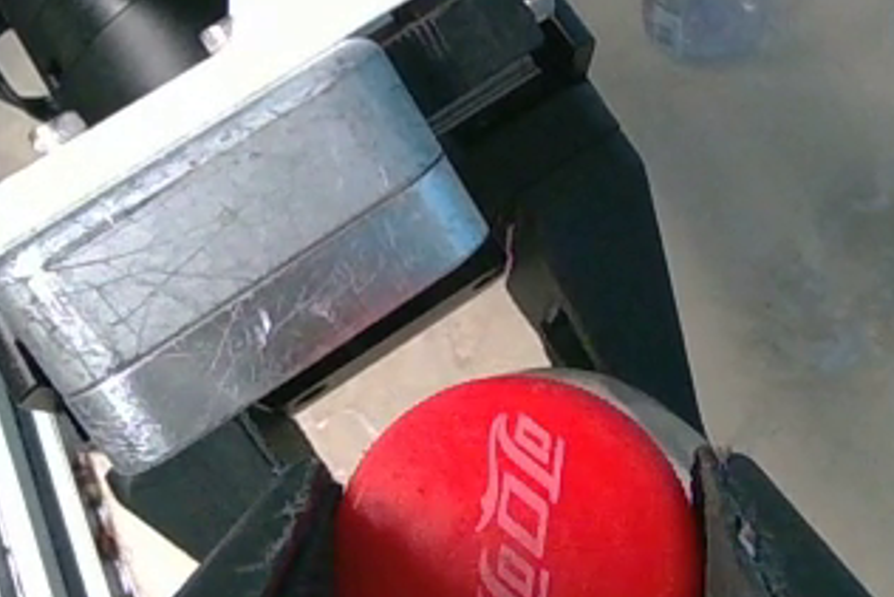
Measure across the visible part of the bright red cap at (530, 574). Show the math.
Physical size ≈ 2.8 cm
Edge pixels: (338, 574), (697, 574)
Size in pixels = 697 - 338 = 359 px
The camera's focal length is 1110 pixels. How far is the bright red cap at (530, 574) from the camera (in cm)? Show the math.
Depth = focal length * physical size / size in pixels = 1110 * 2.8 / 359 = 8.7 cm
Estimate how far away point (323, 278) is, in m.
0.101
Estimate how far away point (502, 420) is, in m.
0.090
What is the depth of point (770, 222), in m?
0.422
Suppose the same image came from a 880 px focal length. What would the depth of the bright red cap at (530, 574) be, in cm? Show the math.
Depth = focal length * physical size / size in pixels = 880 * 2.8 / 359 = 6.9 cm
